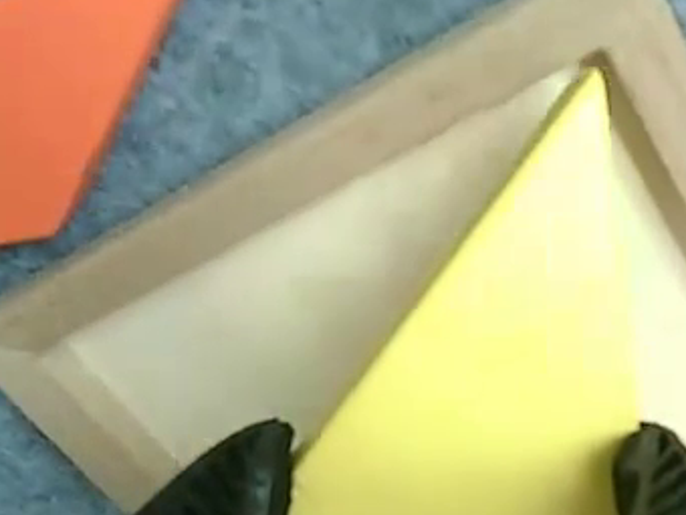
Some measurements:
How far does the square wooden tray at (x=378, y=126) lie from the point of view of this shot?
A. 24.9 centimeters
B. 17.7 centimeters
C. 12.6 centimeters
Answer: C
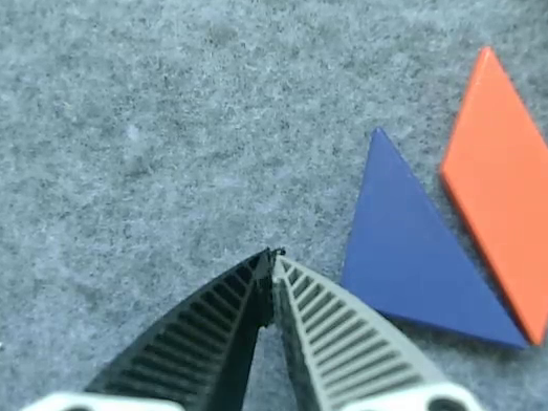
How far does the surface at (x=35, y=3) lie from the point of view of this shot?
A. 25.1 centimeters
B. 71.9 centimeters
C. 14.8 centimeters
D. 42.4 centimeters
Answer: C
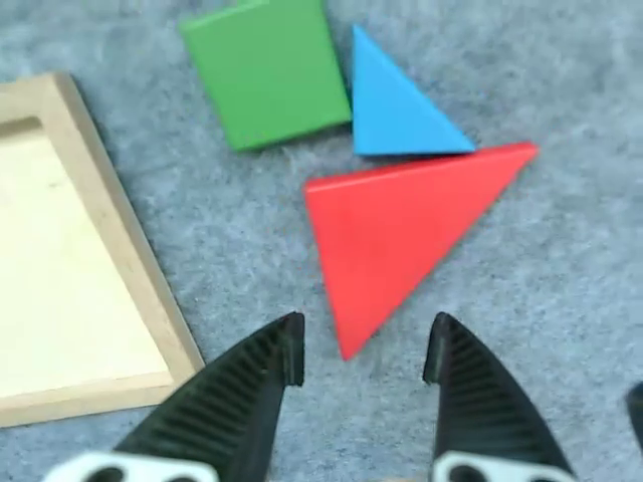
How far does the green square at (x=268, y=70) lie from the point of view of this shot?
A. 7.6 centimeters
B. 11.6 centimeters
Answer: B
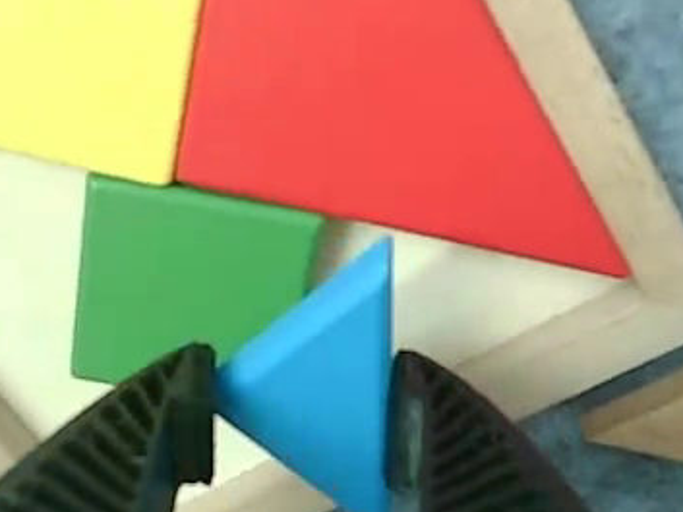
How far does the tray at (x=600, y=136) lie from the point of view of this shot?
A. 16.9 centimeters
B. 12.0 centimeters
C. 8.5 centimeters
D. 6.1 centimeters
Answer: B
